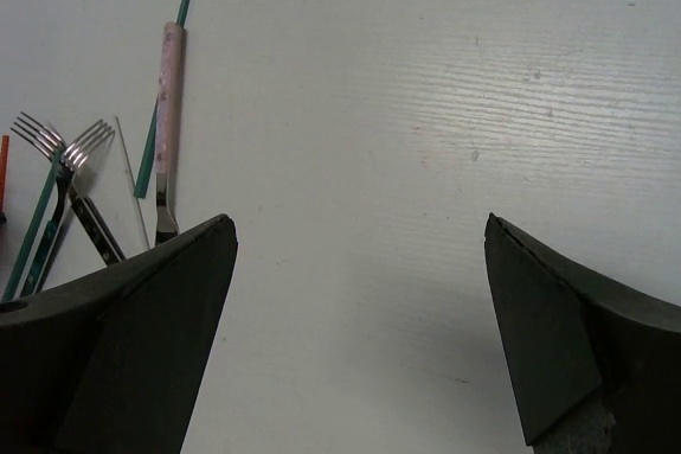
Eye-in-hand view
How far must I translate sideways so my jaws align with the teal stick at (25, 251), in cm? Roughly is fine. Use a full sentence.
Measured sideways from the fingers, the position of the teal stick at (25, 251) is 32 centimetres to the left.

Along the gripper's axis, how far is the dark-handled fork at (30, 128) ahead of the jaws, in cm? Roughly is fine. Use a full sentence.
To be level with the dark-handled fork at (30, 128), the gripper must still advance 22 centimetres.

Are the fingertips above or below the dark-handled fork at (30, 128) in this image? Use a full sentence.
In the image, the fingertips are below the dark-handled fork at (30, 128).

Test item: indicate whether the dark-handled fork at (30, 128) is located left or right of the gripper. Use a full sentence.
To bring the tool in line with the dark-handled fork at (30, 128), nudge it left.

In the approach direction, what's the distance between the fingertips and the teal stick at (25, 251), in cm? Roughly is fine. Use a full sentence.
The approach-axis offset between the TCP and the teal stick at (25, 251) is 13 centimetres.

